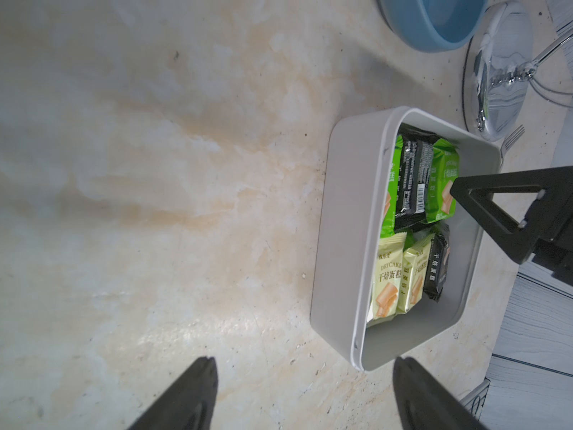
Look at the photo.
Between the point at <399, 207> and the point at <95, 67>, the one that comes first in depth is the point at <95, 67>.
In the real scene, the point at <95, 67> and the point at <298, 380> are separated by twenty-five centimetres, point to point.
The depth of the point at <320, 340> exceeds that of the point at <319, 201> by three centimetres.
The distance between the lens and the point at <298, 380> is twenty-two centimetres.
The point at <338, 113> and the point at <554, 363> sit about seventy-eight centimetres from each other.
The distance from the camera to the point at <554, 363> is fifty-two centimetres.
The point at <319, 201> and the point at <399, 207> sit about seven centimetres from each other.
